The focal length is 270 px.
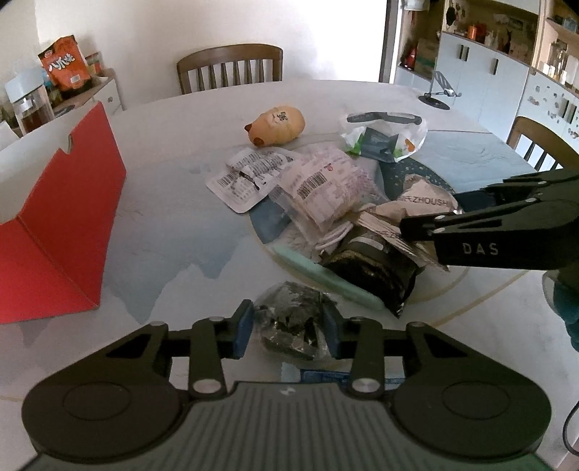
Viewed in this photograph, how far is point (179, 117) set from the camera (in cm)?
42.2

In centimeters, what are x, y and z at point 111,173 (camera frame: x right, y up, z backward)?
(-20.0, 7.8, -25.7)

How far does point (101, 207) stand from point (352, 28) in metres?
1.329

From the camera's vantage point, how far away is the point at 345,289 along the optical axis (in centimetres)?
18.7

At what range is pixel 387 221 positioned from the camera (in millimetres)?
203

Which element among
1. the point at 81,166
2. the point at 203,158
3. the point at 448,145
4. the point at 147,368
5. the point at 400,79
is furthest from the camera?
the point at 400,79

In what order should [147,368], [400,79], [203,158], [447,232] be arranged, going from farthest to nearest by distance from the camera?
[400,79] > [203,158] > [447,232] > [147,368]

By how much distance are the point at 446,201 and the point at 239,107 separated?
1.263ft

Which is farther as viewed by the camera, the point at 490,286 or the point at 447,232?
the point at 490,286

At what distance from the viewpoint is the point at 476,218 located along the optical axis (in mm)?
118

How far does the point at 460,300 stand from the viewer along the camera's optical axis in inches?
7.29

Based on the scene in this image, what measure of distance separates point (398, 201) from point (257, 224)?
0.404 feet

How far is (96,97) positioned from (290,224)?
92.3 cm

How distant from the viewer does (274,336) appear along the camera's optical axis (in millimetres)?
137

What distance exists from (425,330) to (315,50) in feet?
4.327

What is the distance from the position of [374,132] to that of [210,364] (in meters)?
0.305

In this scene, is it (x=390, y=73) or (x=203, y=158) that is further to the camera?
(x=390, y=73)

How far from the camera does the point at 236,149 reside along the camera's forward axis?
0.334 m

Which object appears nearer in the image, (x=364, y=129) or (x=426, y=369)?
(x=426, y=369)

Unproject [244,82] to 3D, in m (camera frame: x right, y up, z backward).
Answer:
(-0.189, 0.705, -1.051)

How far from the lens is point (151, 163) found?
320 millimetres

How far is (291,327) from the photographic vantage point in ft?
0.463

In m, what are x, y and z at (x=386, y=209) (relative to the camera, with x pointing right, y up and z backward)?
(0.080, 0.025, -0.205)
